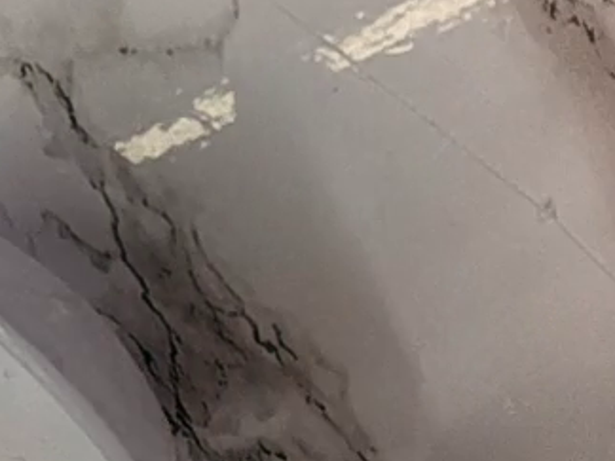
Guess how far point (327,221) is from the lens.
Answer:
Roughly 11.4 centimetres from the viewpoint.
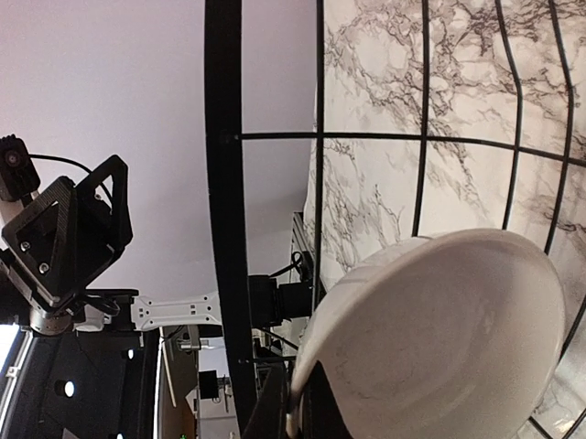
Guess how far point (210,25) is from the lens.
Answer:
Roughly 10.6 centimetres from the viewpoint.
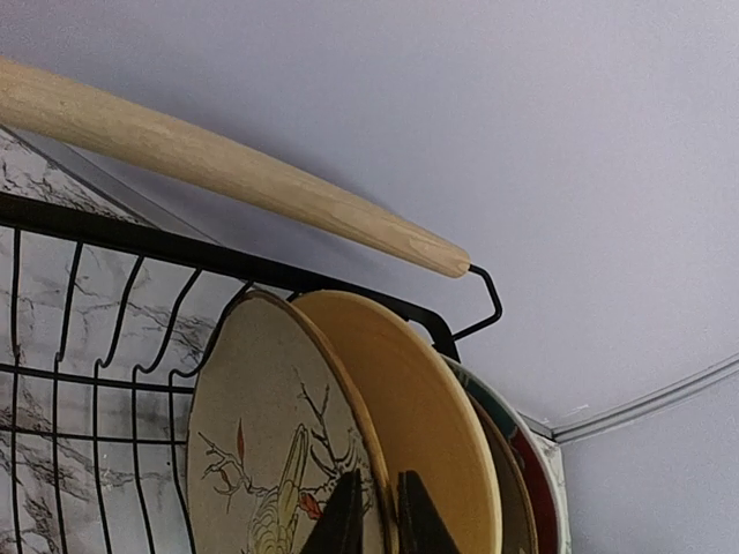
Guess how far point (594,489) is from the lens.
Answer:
Roughly 63.8 centimetres from the viewpoint.
